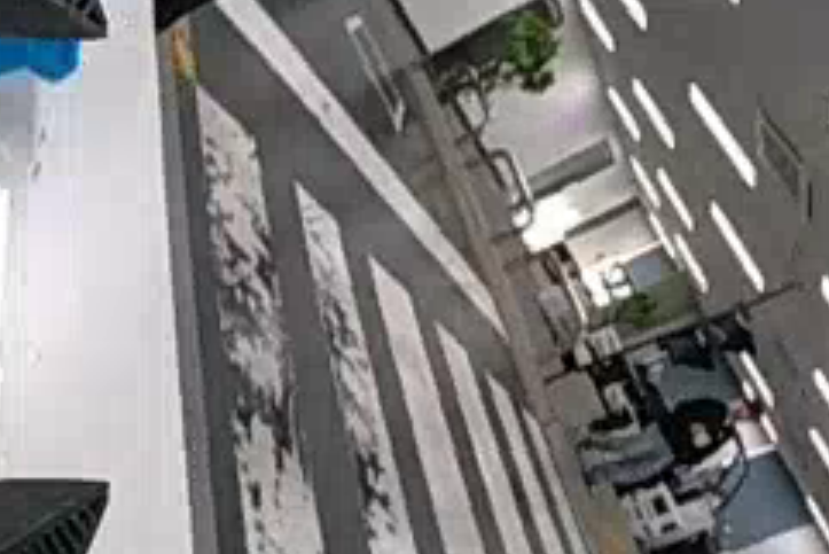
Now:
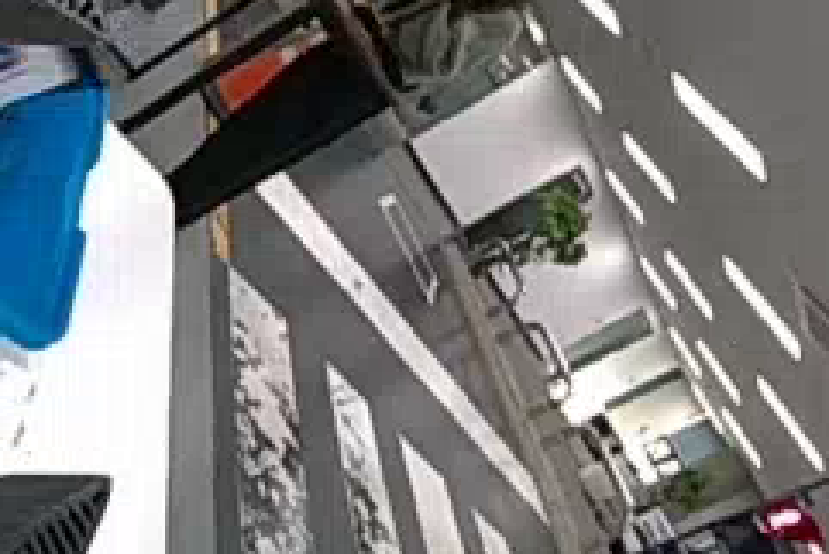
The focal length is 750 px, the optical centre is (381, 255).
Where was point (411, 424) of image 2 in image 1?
[378, 243]
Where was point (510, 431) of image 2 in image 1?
[474, 254]
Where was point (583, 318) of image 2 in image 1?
[547, 148]
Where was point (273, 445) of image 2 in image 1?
[247, 256]
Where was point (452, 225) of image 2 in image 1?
[420, 52]
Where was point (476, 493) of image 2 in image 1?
[439, 308]
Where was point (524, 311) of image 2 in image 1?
[490, 140]
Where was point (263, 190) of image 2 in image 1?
[224, 5]
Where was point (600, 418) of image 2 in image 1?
[560, 245]
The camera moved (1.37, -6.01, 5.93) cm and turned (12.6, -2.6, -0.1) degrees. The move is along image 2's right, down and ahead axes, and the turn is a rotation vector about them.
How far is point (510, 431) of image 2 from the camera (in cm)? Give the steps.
In image 1: (474, 254)
Lens distortion: small
With the camera's turn undone = (474, 254) rotated by (-12.6, 2.6, 0.1) degrees = (511, 422)
Parallax in y = 422 − 431 = -9 px, too small to triangulate
Depth ≈ 644.9 cm
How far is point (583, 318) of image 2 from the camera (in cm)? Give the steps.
In image 1: (547, 148)
Lens distortion: small
With the camera's turn undone = (547, 148) rotated by (-12.6, 2.6, 0.1) degrees = (582, 314)
Parallax in y = 314 − 318 = -4 px, too small to triangulate
Depth ≈ 756.6 cm
